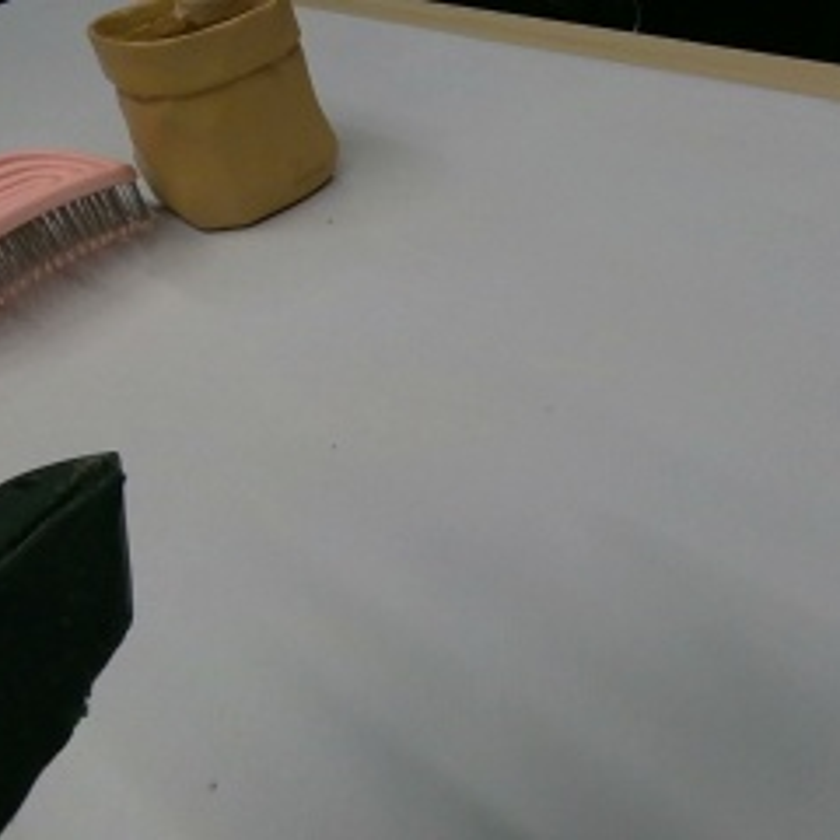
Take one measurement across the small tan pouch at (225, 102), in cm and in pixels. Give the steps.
Actual span ≈ 7.1 cm
Edges: (132, 134), (305, 76)
Span in pixels = √((305 - 132)² + (134 - 76)²) = 182 px
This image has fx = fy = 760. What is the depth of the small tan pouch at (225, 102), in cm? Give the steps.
Depth = focal length · actual span / span in pixels = 760 · 7.1 / 182 = 29.6 cm
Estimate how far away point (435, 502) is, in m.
0.207
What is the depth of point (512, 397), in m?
0.232
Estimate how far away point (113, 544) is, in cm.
8.6
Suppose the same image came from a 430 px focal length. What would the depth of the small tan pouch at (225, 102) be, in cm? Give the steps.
Depth = focal length · actual span / span in pixels = 430 · 7.1 / 182 = 16.8 cm
